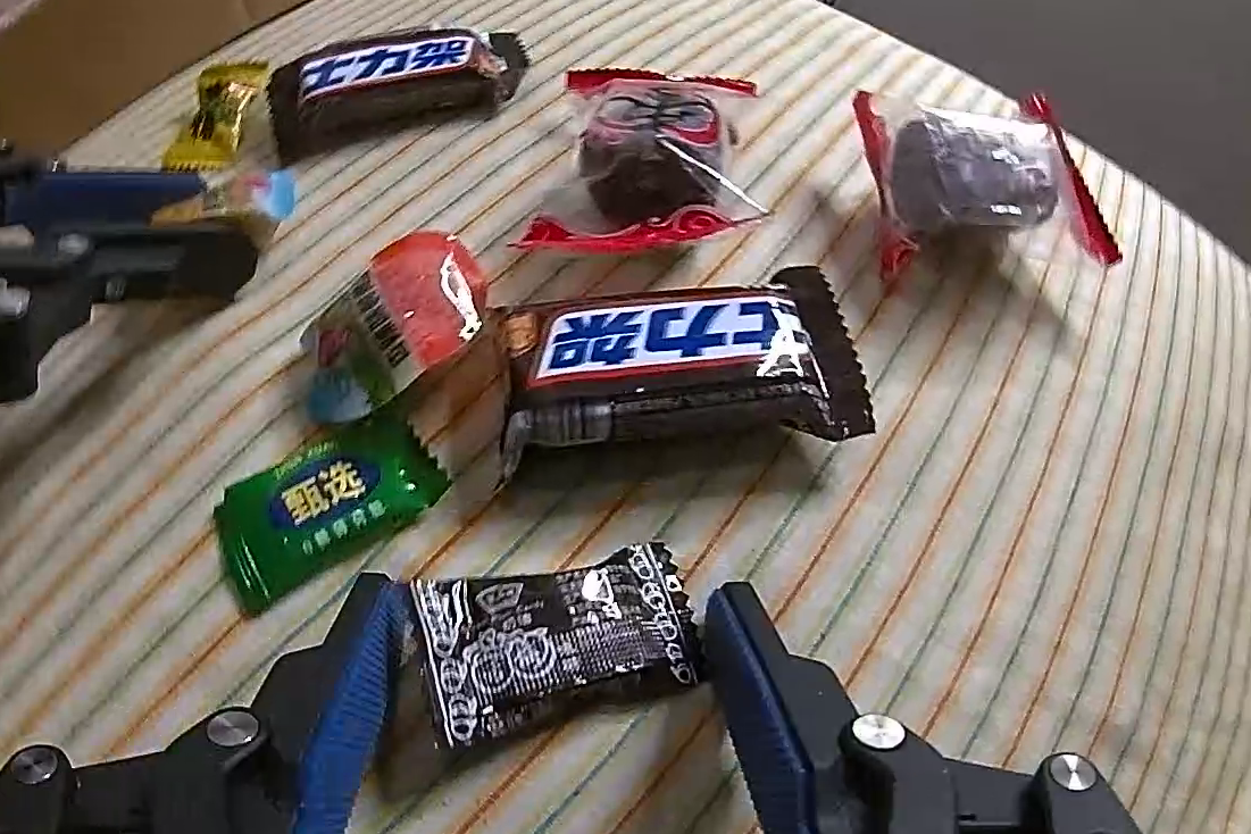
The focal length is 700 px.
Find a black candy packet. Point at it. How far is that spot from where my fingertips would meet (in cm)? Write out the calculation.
Where the fingertips would meet: at (554, 609), depth ≈ 12.9 cm
Black candy packet: at (508, 651), depth ≈ 11.1 cm
Ahead = object depth - fingertip depth = 11.1 - 12.9 = -1.8 cm
Right of the fingertips ≈ -0.8 cm
Down from the fingertips ≈ 0.2 cm
Straight-line distance = √(ahead² + right² + down²) = √((-1.8)² + (-0.8)² + 0.2²) = 2.0 cm
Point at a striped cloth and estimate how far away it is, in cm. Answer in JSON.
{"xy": [1133, 523], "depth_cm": 12.3}
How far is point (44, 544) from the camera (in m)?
0.13
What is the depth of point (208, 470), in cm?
13.8
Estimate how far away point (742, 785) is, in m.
0.10
